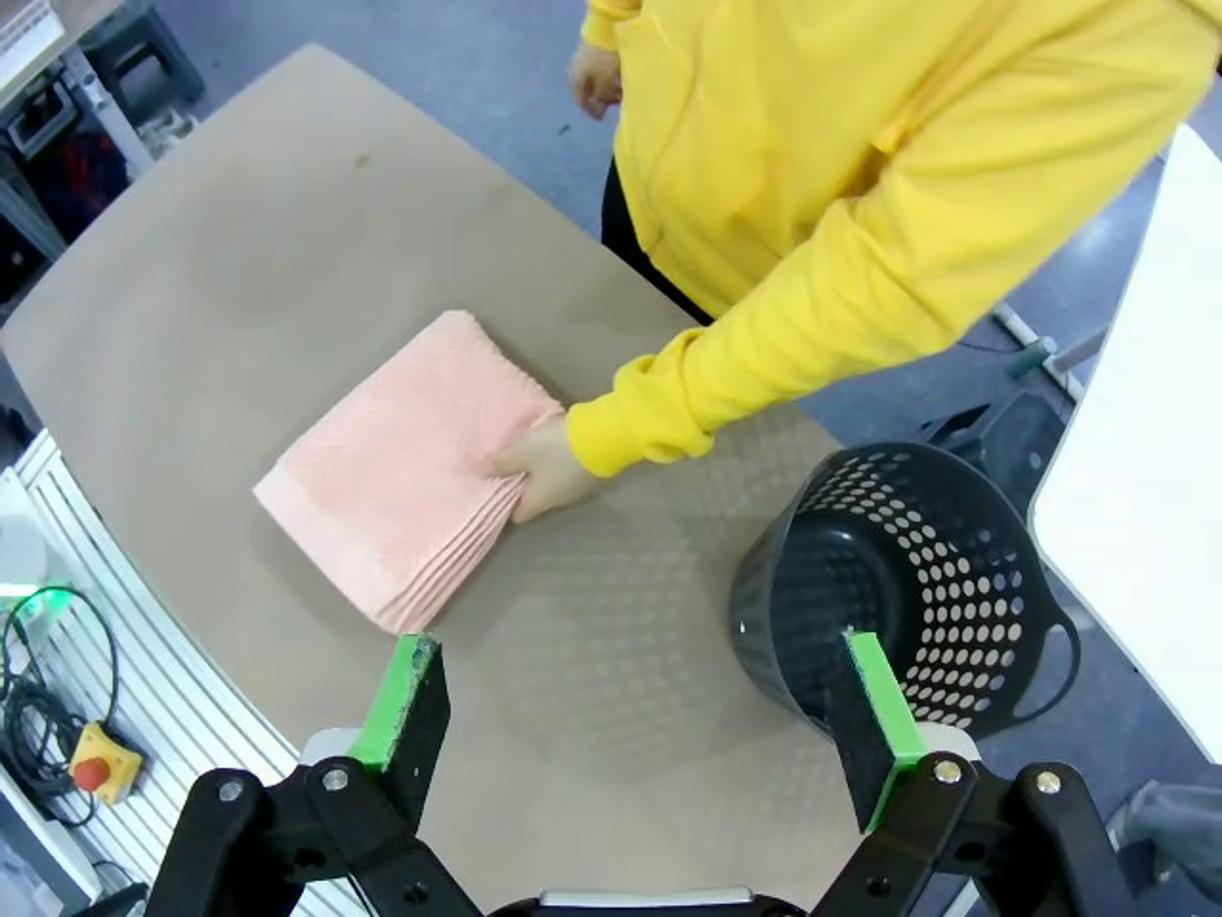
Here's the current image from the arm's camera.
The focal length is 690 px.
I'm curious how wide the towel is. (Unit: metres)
0.258 m or so.
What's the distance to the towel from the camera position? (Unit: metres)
It's 0.592 m away.
